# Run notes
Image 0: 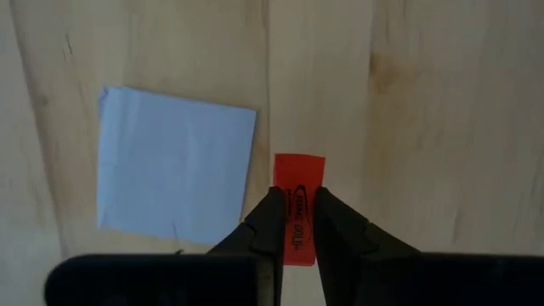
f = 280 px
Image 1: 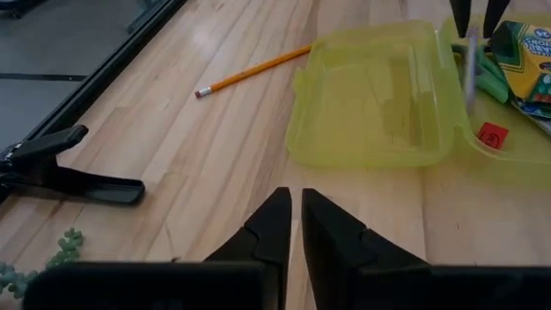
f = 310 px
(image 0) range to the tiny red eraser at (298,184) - 10.1 cm.
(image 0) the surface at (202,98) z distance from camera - 14.7 cm.
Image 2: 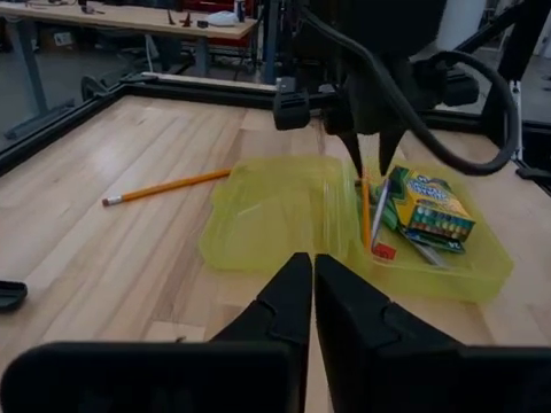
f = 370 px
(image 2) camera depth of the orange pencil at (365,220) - 40.5 cm.
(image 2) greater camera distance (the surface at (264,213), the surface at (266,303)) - The surface at (264,213).
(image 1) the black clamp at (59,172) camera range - 29.2 cm.
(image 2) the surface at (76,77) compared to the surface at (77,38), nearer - The surface at (76,77).
